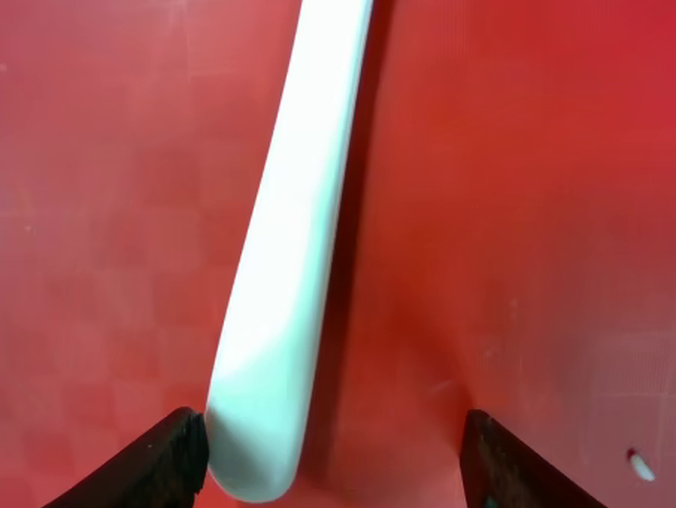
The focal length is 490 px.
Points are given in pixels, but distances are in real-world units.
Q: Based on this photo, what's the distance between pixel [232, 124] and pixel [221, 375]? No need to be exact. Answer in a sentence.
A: Pixel [232, 124] and pixel [221, 375] sit about 5 cm from each other.
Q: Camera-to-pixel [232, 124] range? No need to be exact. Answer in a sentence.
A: The picture puts pixel [232, 124] at a depth of 9 cm.
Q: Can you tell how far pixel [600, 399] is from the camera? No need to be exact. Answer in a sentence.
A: The camera sees pixel [600, 399] at a depth of 9 cm.
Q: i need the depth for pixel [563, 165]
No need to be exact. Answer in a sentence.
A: Pixel [563, 165] is at a depth of 9 cm.
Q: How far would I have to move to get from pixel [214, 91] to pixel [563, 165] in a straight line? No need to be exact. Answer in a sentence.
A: The distance separating pixel [214, 91] and pixel [563, 165] is roughly 7 cm.
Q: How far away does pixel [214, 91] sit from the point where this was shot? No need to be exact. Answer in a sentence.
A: From the viewpoint of this photo, pixel [214, 91] is 9 cm away.
